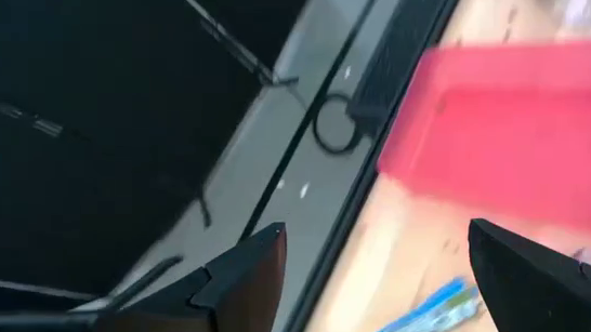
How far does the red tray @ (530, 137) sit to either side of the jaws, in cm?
20.6 to the right
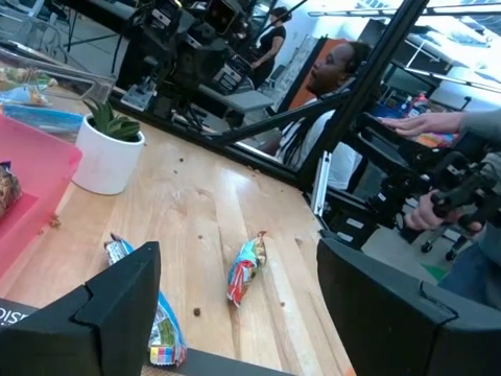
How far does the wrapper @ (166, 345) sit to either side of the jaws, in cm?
3.8 to the left
